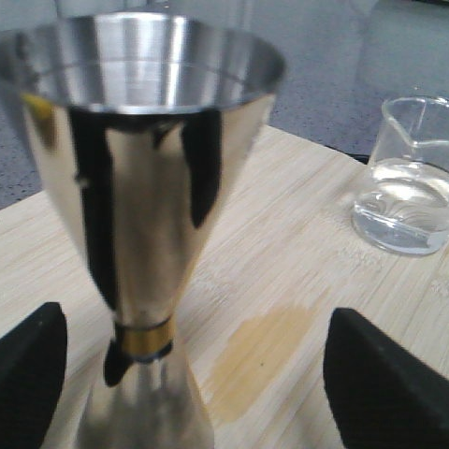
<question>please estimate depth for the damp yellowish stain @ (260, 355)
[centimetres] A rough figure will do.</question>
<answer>About 17 cm.</answer>
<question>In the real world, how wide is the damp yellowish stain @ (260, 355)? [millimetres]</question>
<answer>Just about 21 mm.</answer>
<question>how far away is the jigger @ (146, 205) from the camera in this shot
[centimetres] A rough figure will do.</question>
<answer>Depth: 7 cm.</answer>
